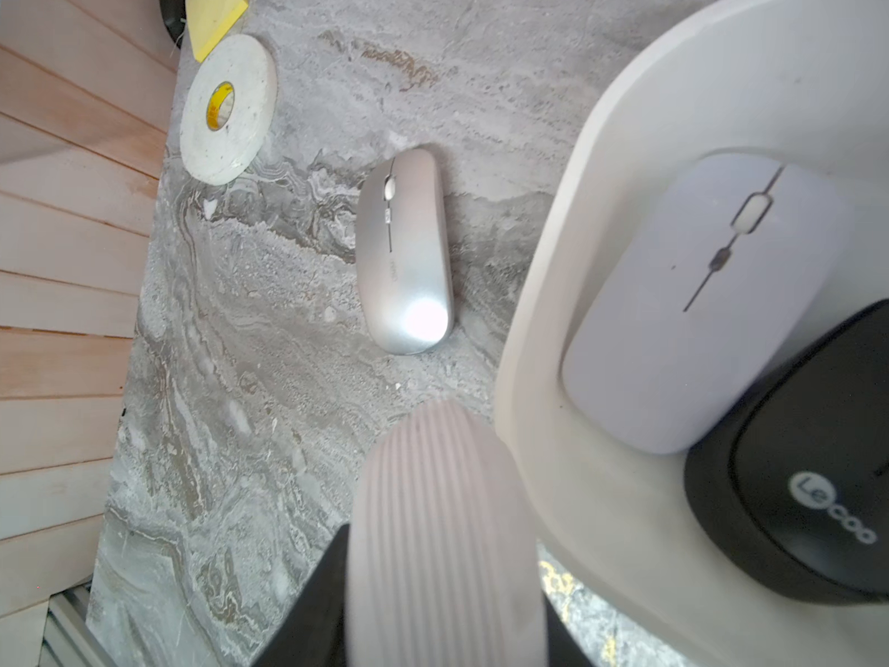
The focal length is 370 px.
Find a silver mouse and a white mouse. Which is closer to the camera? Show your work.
Silver mouse: pixel (399, 234), depth ~ 20.4 cm
White mouse: pixel (718, 276), depth ~ 12.9 cm
Depths: 12.9 < 20.4
Answer: white mouse
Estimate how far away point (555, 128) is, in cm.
19.3
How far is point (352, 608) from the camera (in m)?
0.065
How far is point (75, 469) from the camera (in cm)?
43.0
